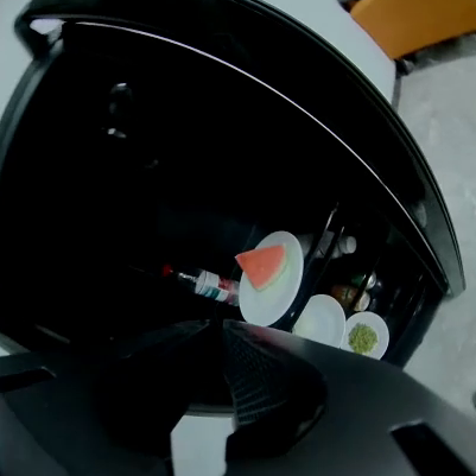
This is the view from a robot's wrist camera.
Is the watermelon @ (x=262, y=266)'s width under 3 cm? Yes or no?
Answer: no
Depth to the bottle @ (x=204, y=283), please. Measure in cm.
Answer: about 41.6 cm
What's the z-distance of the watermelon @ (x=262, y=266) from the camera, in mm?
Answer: about 235 mm
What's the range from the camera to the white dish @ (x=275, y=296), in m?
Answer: about 0.230 m
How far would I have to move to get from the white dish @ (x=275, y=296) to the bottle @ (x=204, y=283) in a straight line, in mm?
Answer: about 217 mm
